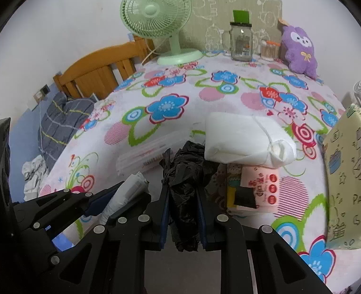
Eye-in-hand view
- larger camera distance point (115, 93) or the white bag located at (127, 192): point (115, 93)
- larger camera distance point (143, 31) or the crumpled black plastic bag located at (186, 178): point (143, 31)
- larger camera distance point (139, 44) or the white soft pack located at (247, 139): point (139, 44)
- larger camera distance point (193, 269) or point (236, 108): point (236, 108)
- larger camera distance point (252, 62) or point (258, 77): point (252, 62)
